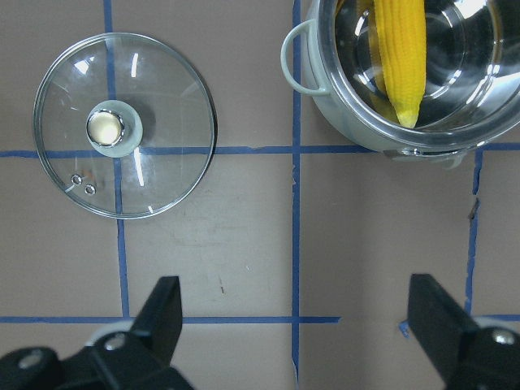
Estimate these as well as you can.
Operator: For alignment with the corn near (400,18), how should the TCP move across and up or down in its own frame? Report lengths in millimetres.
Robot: right: 119, up: 167
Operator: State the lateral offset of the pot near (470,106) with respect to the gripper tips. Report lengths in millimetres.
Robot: right: 206
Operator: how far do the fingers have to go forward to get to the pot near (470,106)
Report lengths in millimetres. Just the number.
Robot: 286
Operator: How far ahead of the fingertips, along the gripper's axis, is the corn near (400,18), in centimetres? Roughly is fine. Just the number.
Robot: 27
